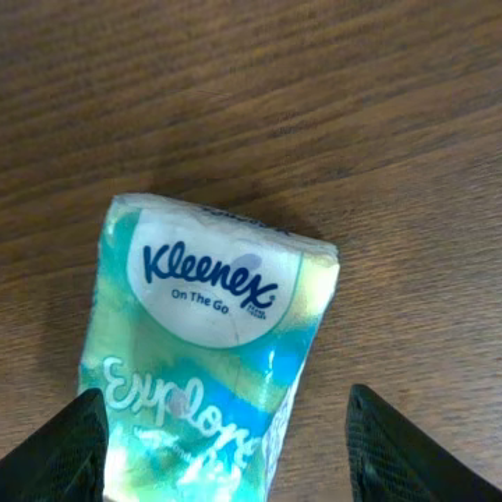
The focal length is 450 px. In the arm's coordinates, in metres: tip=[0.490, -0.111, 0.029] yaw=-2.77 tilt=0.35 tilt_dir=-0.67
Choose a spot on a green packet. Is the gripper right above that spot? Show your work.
Green packet: pixel (215, 285)
Spot straight below the gripper: (226, 409)
Gap right in the picture ≈ -0.003 m
Gap up in the picture ≈ 0.026 m
Picture right, in the arm's axes = (cos(yaw), sin(yaw)) = (cos(-2.77), sin(-2.77)) = (-0.932, -0.363)
Picture up, in the arm's axes = (-sin(yaw), cos(yaw)) = (0.363, -0.932)
Move = gap right * picture right + gap up * picture up = -0.003 * (-0.932, -0.363) + 0.026 * (0.363, -0.932) = (0.012, -0.023) m
New position = tip + move = (0.490, -0.111) + (0.012, -0.023) = (0.502, -0.134) m
Distance to move = sqrt(0.012^2 + (-0.023)^2) = 0.026 m
Lined up (within 0.02 m)? 0.026 >= 0.02, so no
